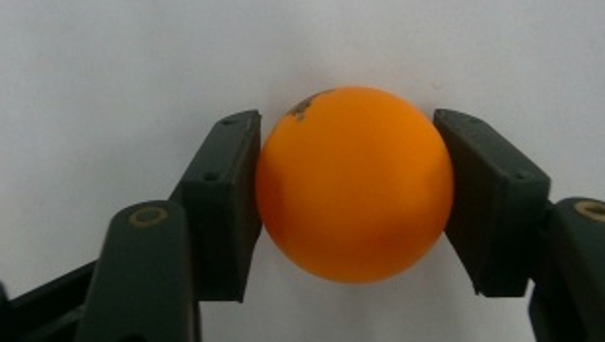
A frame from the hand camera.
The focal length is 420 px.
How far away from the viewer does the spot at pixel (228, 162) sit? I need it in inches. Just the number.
3.0
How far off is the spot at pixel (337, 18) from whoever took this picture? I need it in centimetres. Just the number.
10.5
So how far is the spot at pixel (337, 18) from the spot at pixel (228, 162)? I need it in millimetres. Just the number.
52
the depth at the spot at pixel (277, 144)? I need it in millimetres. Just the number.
83
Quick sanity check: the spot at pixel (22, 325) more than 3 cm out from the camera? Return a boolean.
True
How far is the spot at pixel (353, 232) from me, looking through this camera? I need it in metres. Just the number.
0.077
